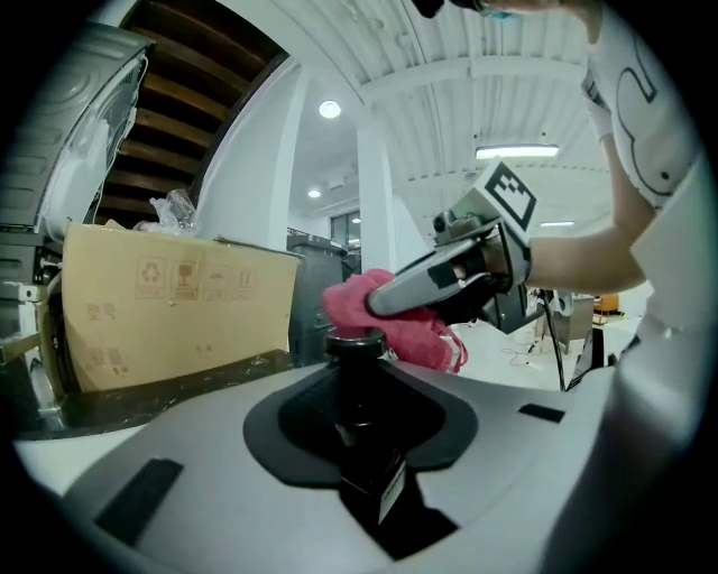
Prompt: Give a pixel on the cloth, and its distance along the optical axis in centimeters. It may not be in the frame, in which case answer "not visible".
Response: x=398, y=321, 15.4 cm

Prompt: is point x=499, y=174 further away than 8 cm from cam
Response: Yes

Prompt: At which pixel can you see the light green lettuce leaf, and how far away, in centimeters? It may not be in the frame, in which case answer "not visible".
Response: not visible

